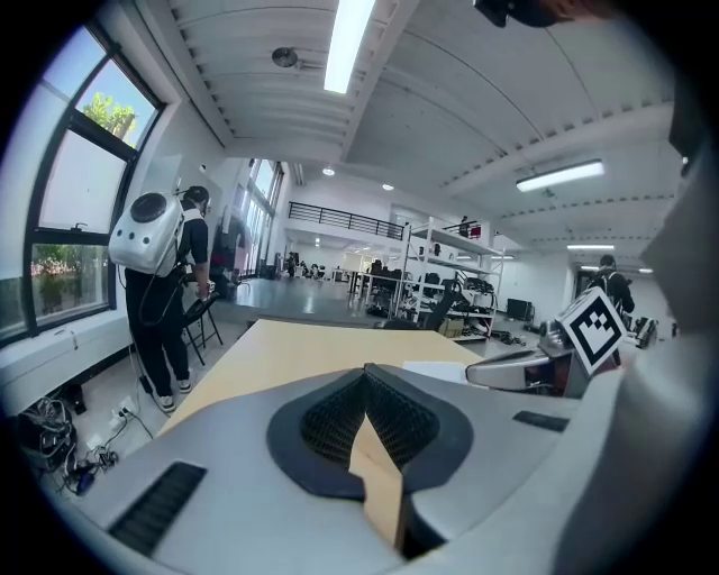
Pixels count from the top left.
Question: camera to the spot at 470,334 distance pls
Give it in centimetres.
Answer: 273.5cm

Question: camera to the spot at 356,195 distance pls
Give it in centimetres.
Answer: 431.8cm

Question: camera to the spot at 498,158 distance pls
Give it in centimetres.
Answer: 154.8cm

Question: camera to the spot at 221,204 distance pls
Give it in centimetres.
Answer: 211.4cm

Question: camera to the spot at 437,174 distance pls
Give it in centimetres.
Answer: 234.3cm

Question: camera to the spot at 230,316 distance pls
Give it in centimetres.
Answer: 209.6cm

